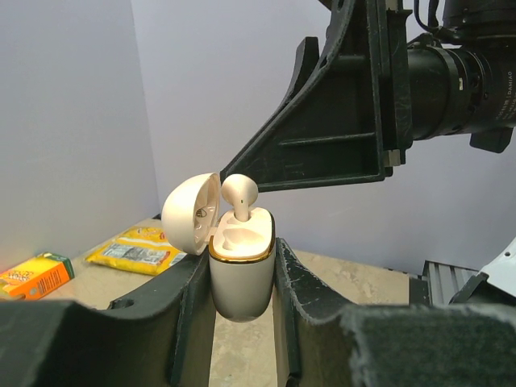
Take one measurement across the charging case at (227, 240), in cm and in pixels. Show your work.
Real span: about 5.2 cm
Edges: (186, 181), (269, 298)
Span in pixels = sqrt((269 - 186)^2 + (298 - 181)^2) = 143 px
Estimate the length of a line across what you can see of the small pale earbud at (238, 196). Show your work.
Real span: about 1.5 cm
Edges: (221, 190), (253, 202)
Span in pixels = sqrt((253 - 221)^2 + (202 - 190)^2) = 34 px
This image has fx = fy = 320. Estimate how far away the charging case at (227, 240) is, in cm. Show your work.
Distance from the camera = focal length * real span / span in pixels = 320 * 5.2 / 143 = 11.6 cm
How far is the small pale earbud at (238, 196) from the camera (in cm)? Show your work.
Distance from the camera = focal length * real span / span in pixels = 320 * 1.5 / 34 = 14.1 cm
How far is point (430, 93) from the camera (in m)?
0.18
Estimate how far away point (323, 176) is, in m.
0.17
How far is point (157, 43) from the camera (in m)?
0.77
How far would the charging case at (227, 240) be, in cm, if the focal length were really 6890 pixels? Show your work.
Distance from the camera = focal length * real span / span in pixels = 6890 * 5.2 / 143 = 250.5 cm
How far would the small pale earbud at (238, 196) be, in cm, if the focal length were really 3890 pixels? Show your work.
Distance from the camera = focal length * real span / span in pixels = 3890 * 1.5 / 34 = 171.6 cm
